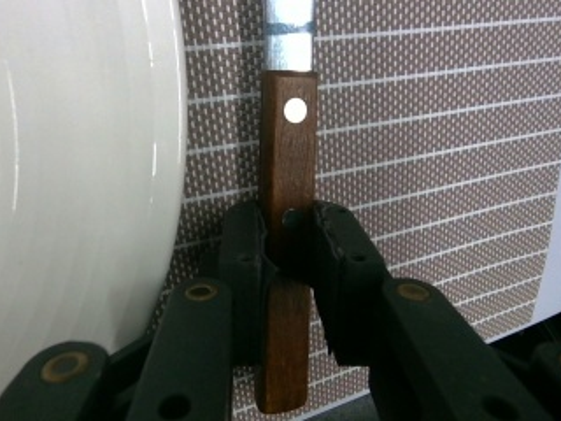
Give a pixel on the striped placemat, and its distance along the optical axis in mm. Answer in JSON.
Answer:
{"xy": [442, 158], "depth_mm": 133}

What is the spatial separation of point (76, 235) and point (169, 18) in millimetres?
40

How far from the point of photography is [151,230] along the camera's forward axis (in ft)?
0.217

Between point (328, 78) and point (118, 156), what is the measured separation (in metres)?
0.068

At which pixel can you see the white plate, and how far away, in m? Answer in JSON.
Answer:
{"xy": [14, 176], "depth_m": 0.062}

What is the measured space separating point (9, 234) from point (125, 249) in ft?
0.068

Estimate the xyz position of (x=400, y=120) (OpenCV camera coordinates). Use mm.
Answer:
(37, -28, 122)

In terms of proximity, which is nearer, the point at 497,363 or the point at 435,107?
the point at 497,363

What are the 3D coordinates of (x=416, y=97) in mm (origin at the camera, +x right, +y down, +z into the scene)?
(42, -35, 122)

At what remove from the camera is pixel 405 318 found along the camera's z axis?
62 millimetres

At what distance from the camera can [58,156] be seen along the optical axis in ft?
0.201

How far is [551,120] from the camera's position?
0.148m

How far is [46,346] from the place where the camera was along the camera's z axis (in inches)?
2.65

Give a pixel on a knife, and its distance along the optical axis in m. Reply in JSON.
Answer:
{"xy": [286, 176], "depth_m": 0.085}

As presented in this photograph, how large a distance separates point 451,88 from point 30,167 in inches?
4.78

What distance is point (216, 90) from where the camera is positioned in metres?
0.097

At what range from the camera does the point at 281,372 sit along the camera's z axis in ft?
0.314

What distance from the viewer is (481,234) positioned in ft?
0.494

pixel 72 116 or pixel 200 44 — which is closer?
pixel 72 116

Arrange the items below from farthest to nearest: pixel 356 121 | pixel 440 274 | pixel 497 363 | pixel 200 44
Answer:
pixel 440 274 → pixel 356 121 → pixel 200 44 → pixel 497 363
